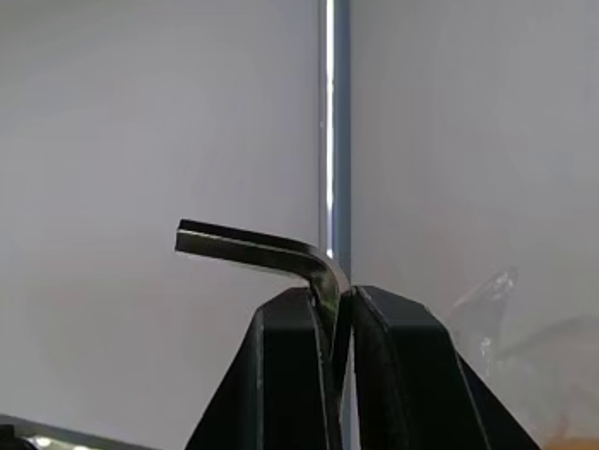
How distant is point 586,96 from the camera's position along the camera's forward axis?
638 millimetres

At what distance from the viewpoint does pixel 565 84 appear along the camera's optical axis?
64.9 cm

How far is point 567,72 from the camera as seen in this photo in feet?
2.130

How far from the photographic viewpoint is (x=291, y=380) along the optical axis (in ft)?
0.225

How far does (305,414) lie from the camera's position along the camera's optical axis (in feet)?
0.214

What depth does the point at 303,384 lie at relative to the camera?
69 millimetres

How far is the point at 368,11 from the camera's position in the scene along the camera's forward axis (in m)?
0.776

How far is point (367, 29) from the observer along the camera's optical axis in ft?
2.542

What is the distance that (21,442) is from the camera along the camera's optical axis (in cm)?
16.9

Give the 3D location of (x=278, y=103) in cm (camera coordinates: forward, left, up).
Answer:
(85.8, 2.7, 15.0)

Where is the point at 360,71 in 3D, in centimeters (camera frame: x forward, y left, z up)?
(77.7, -6.7, 17.0)
